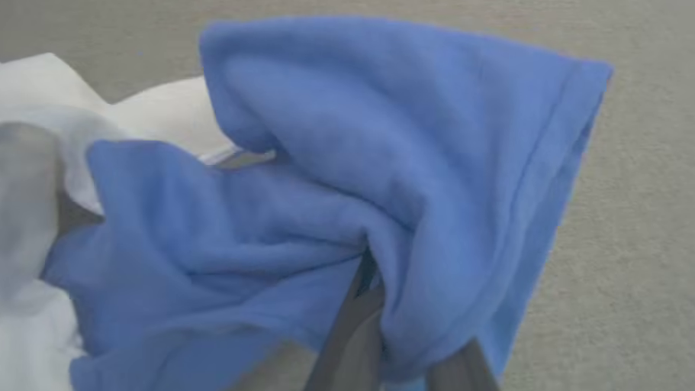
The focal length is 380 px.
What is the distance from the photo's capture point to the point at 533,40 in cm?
24.4

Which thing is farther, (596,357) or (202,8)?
(202,8)

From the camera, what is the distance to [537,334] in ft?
0.53

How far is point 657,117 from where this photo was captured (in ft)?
0.69

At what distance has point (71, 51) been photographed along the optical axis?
0.857 feet

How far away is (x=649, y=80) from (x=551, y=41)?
0.222 feet

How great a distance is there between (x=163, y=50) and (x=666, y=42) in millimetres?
341

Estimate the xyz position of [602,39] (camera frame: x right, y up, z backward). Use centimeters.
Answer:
(17.5, 10.8, -24.3)

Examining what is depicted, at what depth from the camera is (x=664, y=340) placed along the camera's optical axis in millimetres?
157

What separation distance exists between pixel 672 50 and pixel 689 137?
7.6 cm

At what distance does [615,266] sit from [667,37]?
0.623 ft

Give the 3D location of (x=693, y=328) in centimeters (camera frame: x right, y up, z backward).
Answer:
(16.3, -6.3, -15.7)

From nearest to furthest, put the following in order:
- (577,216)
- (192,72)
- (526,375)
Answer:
1. (526,375)
2. (577,216)
3. (192,72)

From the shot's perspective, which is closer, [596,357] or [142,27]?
[596,357]

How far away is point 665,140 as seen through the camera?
0.20 meters

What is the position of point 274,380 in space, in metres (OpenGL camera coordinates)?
(-0.031, -0.080, -0.164)

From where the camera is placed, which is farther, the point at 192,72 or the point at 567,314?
the point at 192,72

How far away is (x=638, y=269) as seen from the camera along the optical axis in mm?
171

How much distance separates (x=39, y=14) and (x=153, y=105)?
0.16 meters

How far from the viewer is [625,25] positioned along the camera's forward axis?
9.82 inches

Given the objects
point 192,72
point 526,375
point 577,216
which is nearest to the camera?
point 526,375

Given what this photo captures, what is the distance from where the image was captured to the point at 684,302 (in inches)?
6.41

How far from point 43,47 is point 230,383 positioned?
255 millimetres
